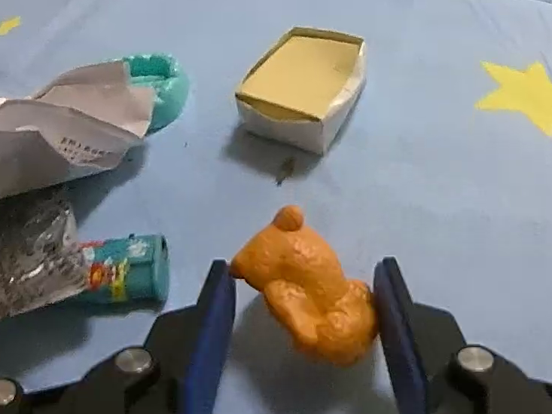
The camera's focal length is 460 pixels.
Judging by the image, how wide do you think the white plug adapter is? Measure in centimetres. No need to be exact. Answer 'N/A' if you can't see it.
N/A

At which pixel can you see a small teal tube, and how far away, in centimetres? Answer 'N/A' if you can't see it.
<127, 268>, 14 centimetres

